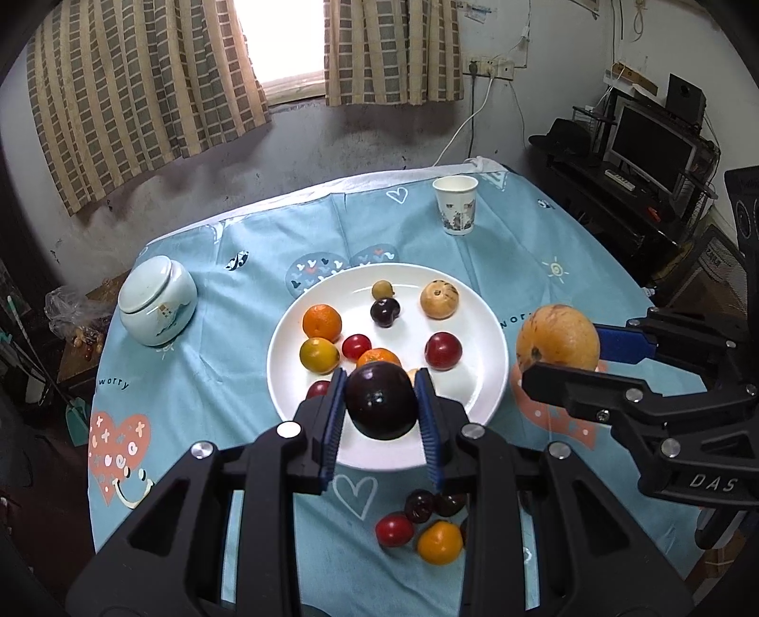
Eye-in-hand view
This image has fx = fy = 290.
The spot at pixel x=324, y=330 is 2.9 cm above the table.
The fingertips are 16.3 cm off the table.
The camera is 28.6 cm above the table.
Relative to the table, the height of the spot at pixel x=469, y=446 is 20.3 cm.
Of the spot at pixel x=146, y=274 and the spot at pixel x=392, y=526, the spot at pixel x=392, y=526 is lower.
